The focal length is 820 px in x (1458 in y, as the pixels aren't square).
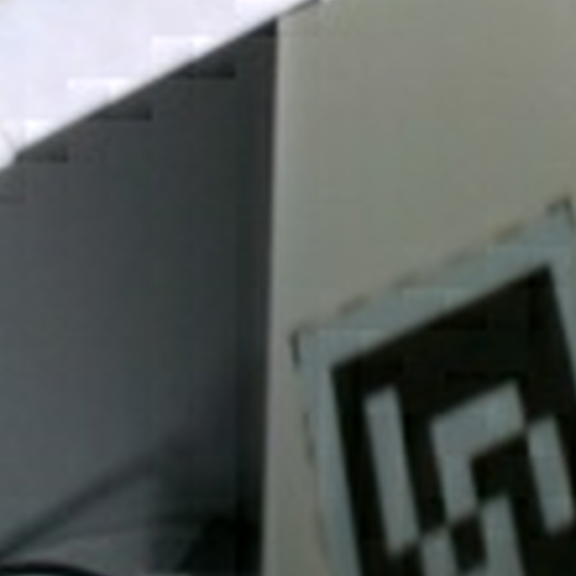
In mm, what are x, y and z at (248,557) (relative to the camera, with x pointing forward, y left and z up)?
(302, 13, -54)

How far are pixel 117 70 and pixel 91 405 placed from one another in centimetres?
11.8

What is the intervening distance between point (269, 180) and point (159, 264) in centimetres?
3.4

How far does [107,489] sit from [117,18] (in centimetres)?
15.3

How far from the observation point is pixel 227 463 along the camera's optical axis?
11.25 inches

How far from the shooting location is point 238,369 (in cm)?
26.0

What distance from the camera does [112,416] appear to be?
0.263 meters

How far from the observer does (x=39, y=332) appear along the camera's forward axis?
24.0cm

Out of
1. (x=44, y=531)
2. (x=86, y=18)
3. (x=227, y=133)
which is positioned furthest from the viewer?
(x=44, y=531)

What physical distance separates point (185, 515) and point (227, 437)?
0.103ft

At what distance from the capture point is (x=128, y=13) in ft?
0.483

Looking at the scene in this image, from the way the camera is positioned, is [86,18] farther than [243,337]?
No

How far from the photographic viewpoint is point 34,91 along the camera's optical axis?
0.505 feet

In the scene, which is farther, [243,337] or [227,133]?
[243,337]

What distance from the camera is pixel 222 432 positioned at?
27.6cm

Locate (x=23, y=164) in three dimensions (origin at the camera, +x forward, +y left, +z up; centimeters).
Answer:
(20.8, 6.2, 1.7)

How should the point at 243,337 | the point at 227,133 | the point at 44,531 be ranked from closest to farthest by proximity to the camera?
the point at 227,133
the point at 243,337
the point at 44,531

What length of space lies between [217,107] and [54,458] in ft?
0.328

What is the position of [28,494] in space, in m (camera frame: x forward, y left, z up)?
(0.279, 0.080, -0.036)

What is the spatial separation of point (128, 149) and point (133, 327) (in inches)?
1.71

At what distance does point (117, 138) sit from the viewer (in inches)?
8.15

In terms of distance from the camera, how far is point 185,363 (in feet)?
0.836
